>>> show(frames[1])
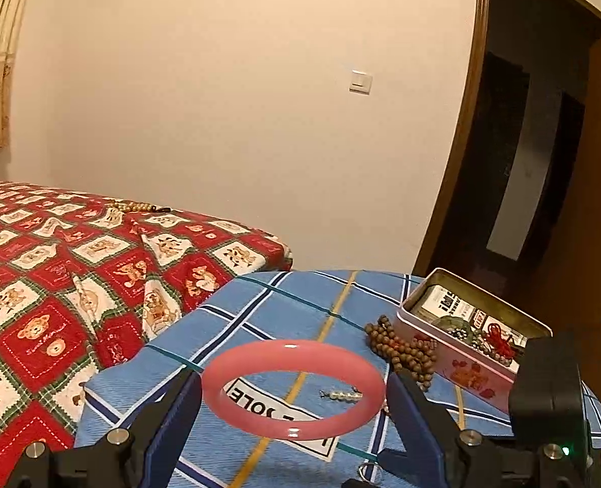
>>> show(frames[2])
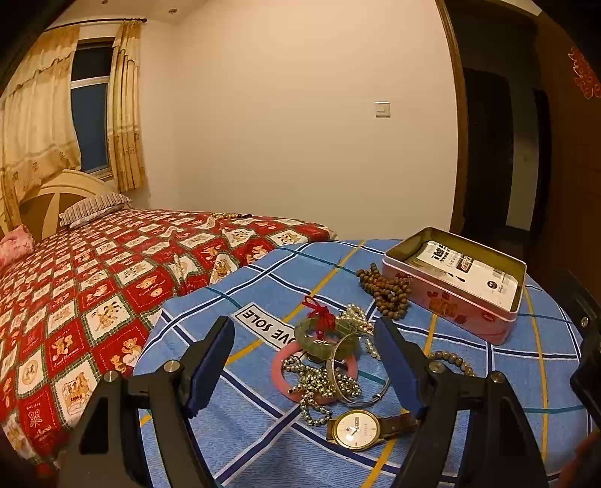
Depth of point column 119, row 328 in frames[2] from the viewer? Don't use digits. Twenty-three centimetres.
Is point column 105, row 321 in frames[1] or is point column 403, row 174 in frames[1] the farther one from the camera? Point column 403, row 174 in frames[1].
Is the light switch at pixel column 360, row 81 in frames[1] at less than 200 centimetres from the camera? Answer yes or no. Yes.
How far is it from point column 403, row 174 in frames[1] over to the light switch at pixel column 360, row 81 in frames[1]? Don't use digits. Forty-four centimetres.
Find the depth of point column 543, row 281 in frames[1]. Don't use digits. One hundred thirty-three centimetres.
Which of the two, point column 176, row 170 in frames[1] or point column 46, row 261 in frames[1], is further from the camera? Point column 176, row 170 in frames[1].
